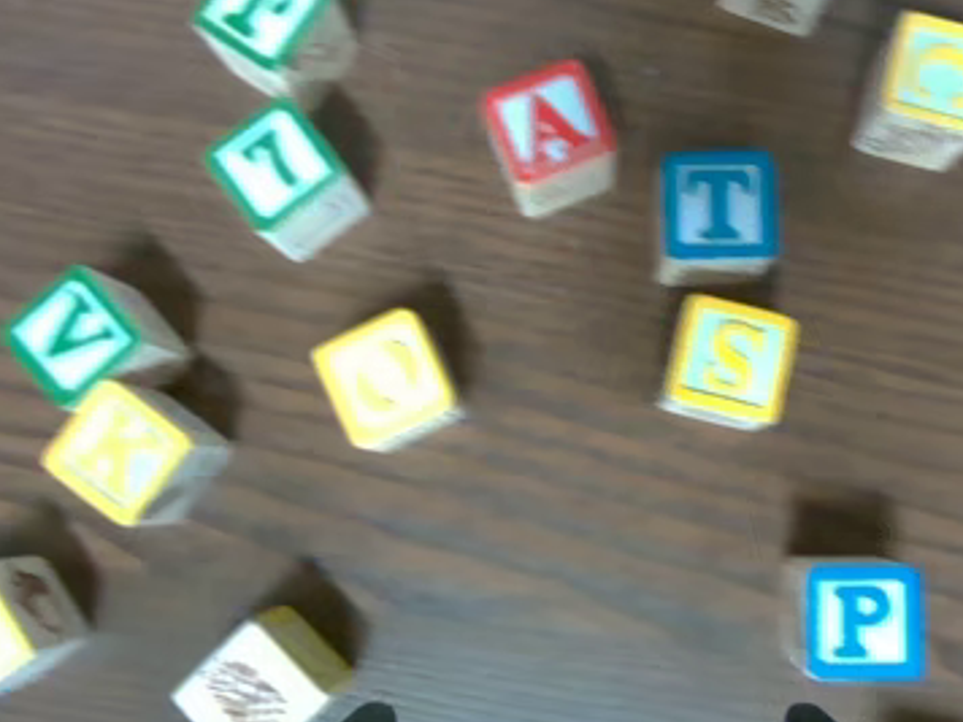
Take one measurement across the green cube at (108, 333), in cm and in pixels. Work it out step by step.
Actual size ≈ 3.7 cm
Edge pixels: (44, 389), (147, 301)
Size in pixels = √((147 − 44)² + (389 − 301)²) = 135 px
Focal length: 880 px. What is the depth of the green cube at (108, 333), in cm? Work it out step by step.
Distance from the camera = focal length × actual size ÷ size in pixels = 880 × 3.7 ÷ 135 = 24.1 cm
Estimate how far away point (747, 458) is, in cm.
26.7
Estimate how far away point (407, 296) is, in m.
0.270
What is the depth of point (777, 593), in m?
0.265
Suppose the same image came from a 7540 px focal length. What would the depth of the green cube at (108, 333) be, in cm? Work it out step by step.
Distance from the camera = focal length × actual size ÷ size in pixels = 7540 × 3.7 ÷ 135 = 206.7 cm
